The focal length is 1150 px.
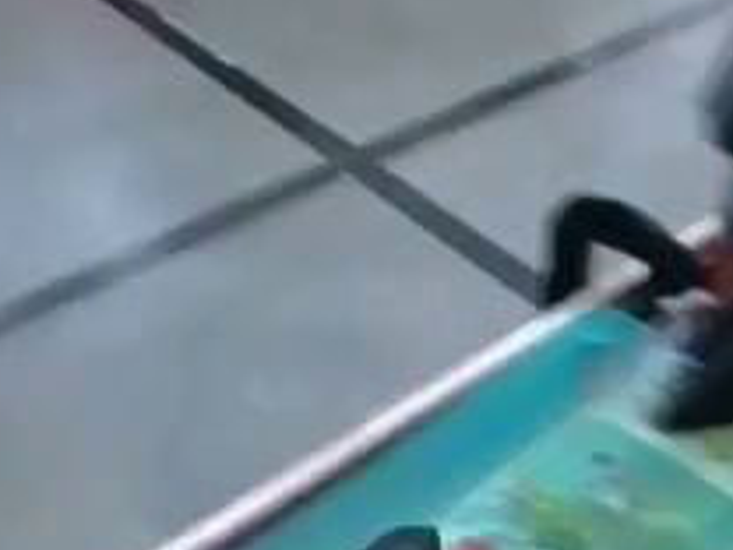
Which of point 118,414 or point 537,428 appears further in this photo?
point 118,414

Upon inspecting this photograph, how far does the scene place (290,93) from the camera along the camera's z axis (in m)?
2.63

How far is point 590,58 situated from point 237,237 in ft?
3.35

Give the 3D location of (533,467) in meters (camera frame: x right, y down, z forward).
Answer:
(0.084, 0.097, 0.568)

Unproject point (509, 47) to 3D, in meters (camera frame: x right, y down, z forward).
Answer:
(0.348, -0.540, 2.777)

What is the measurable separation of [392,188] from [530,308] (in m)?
0.46

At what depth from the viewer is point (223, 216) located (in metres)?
2.27

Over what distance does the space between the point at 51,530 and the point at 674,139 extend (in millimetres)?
1479

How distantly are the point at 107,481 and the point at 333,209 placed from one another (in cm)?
74.8

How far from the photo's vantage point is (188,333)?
201.0 cm

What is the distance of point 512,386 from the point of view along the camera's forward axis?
1.839 ft

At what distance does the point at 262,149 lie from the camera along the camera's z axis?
8.043ft

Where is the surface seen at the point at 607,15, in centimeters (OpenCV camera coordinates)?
(61.3, -65.5, 289.9)

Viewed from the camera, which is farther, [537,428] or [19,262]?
[19,262]

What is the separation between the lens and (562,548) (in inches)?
20.63

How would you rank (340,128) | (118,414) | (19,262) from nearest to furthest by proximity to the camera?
1. (118,414)
2. (19,262)
3. (340,128)

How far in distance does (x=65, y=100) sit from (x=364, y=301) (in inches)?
37.37

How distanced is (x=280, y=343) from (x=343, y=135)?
66.6 centimetres

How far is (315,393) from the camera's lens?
1.87 metres

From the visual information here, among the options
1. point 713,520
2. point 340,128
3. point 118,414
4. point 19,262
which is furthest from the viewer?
point 340,128

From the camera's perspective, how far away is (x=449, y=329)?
196.8cm

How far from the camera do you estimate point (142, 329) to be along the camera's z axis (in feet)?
6.62
